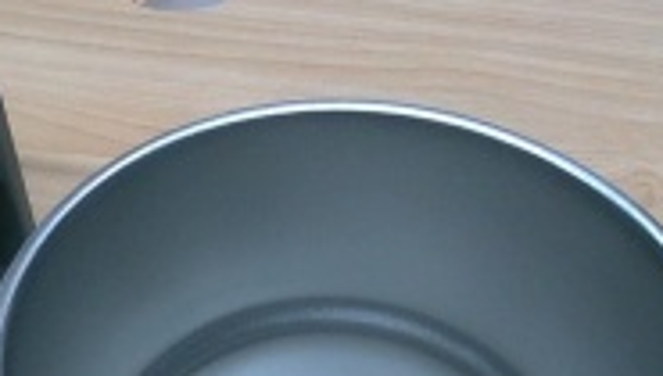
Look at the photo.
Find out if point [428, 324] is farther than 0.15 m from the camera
no
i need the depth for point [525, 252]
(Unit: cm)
10.1 cm from the camera.
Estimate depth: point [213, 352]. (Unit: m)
0.112 m or so.
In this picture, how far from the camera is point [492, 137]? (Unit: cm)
I'd estimate 9.8 cm.
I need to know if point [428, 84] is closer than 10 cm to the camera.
no
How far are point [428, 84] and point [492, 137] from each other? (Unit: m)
My estimate is 0.174 m.
